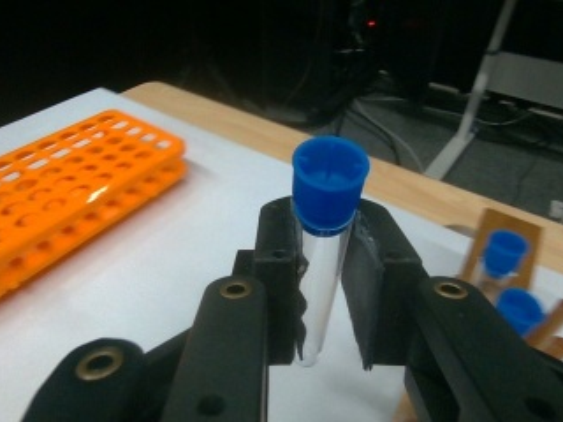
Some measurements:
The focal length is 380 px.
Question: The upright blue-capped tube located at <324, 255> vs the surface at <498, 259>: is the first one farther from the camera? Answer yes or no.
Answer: No.

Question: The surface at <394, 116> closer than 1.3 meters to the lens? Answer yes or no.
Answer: No.

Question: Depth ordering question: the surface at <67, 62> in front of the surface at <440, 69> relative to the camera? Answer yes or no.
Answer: Yes.

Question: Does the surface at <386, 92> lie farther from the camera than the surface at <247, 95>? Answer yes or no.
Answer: Yes.

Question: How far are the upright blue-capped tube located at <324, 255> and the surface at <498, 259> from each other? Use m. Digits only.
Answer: 0.12

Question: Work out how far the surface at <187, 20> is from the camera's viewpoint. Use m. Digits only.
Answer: 1.46

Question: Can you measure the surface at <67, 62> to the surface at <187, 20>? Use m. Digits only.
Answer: 0.50

